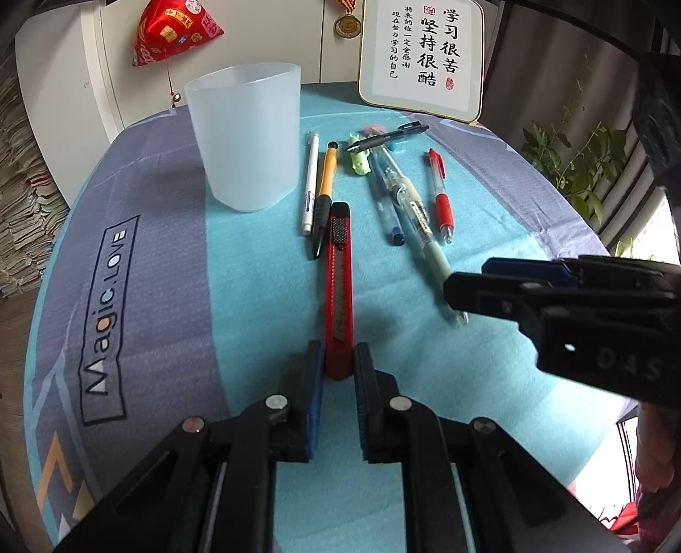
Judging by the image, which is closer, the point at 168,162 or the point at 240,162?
the point at 240,162

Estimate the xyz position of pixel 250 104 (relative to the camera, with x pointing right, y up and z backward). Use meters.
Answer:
(-0.050, 0.096, -0.124)

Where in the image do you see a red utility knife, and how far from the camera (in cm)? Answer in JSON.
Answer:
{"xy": [339, 280], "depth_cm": 15.1}

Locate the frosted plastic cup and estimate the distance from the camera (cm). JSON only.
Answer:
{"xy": [247, 137], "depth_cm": 14.2}

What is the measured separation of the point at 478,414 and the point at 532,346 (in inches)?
2.43

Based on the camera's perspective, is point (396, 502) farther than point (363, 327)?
No

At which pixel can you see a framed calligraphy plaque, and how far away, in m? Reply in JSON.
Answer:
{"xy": [423, 52], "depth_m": 0.284}

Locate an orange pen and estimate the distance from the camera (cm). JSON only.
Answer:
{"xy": [324, 186], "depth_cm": 19.6}

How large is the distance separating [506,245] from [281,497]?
0.221m

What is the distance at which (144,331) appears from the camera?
125 mm

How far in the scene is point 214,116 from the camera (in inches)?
4.91

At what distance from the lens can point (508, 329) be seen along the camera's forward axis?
14.5 cm

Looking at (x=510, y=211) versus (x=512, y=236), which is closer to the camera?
(x=512, y=236)

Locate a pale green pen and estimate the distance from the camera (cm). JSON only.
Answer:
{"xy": [411, 204], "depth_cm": 18.8}

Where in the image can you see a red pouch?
(176, 30)

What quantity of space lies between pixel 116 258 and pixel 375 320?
0.623ft

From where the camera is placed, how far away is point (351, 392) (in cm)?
12.0

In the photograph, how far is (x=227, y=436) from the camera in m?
0.065

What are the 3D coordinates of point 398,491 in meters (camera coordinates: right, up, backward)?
(0.026, -0.097, -0.093)

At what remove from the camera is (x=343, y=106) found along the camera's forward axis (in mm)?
322

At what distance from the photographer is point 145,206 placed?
18.7 centimetres

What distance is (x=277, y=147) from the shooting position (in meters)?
0.164

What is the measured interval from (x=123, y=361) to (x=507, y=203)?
326mm
